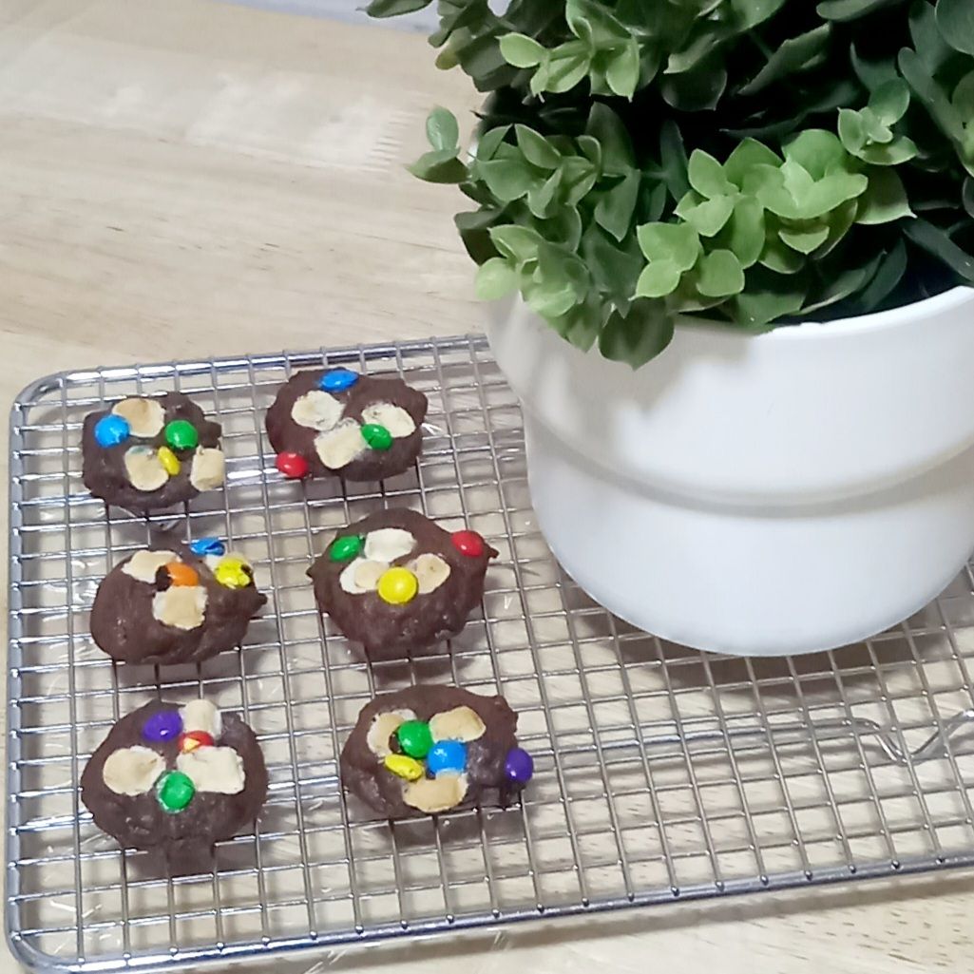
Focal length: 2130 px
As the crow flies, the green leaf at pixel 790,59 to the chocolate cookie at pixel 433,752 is 227 millimetres.
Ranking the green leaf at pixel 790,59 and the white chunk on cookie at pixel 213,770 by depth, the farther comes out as the white chunk on cookie.
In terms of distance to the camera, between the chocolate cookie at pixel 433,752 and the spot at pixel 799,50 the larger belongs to the chocolate cookie at pixel 433,752.
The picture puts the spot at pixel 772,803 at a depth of 633 millimetres.
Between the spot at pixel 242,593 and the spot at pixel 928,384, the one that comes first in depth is the spot at pixel 928,384.
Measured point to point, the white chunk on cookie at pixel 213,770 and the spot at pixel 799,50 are 263 millimetres apart.
